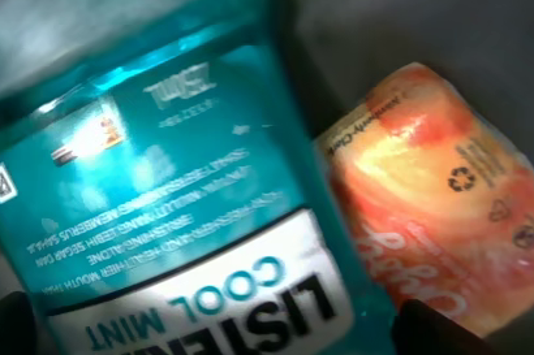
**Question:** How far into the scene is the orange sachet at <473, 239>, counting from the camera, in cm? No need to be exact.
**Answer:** 8 centimeters

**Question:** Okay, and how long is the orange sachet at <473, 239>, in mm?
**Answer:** 54 millimeters

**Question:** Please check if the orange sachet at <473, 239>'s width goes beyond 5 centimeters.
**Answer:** No

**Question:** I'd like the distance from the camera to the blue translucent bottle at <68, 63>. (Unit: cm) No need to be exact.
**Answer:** 7 centimeters

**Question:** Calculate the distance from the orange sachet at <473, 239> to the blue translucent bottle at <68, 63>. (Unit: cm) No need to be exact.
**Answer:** 8 centimeters

